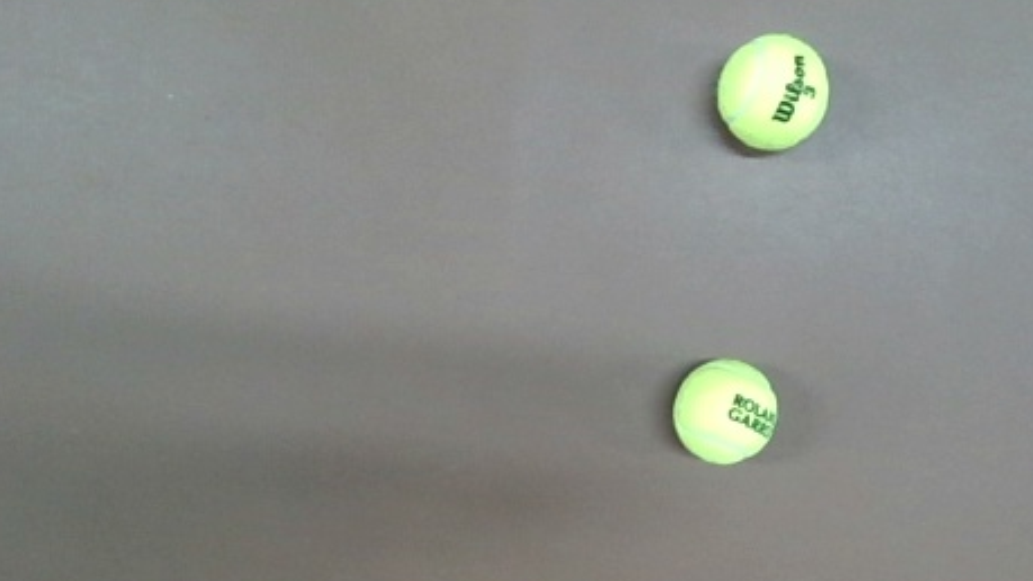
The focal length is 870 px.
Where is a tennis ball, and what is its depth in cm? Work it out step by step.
Pixel: (775, 77)
Edge pixels: (773, 34), (773, 149)
Span in pixels = 149 - 34 = 115 px
Real span ≈ 6.6 cm
Depth = focal length · real span / span in pixels = 870 · 6.6 / 115 = 49.9 cm
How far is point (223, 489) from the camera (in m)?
0.632
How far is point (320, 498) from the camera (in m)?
0.632
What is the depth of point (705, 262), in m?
0.593
